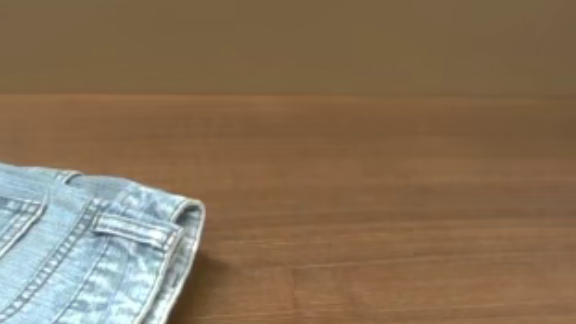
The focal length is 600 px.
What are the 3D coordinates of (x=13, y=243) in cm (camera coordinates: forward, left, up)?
(33.2, 15.7, -4.7)

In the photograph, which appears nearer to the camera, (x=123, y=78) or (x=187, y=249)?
(x=187, y=249)

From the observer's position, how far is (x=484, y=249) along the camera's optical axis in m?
0.435

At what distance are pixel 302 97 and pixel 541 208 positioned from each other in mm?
257

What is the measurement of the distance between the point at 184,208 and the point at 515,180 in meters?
0.309

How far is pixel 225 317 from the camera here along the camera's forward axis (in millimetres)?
349

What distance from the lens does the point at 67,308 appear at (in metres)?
0.297

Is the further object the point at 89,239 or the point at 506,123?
the point at 506,123

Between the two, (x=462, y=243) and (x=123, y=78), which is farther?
(x=123, y=78)

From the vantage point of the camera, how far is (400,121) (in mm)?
609

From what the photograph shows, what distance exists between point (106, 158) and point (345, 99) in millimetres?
268

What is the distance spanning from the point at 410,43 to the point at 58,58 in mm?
357

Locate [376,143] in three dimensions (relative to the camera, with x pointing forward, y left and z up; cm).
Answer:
(56.0, -8.0, 1.7)

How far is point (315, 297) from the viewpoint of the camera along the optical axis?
373 millimetres

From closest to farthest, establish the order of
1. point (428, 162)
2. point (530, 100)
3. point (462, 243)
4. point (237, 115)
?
point (462, 243) → point (428, 162) → point (237, 115) → point (530, 100)

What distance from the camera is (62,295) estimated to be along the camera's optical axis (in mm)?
306

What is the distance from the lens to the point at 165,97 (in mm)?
605

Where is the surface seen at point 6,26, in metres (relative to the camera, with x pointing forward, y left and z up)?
(0.547, 0.268, 0.129)

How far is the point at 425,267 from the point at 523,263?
7.1cm

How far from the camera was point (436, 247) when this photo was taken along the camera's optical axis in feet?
1.415

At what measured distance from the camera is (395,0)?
1.989 ft

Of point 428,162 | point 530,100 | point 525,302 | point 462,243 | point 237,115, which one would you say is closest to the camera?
point 525,302
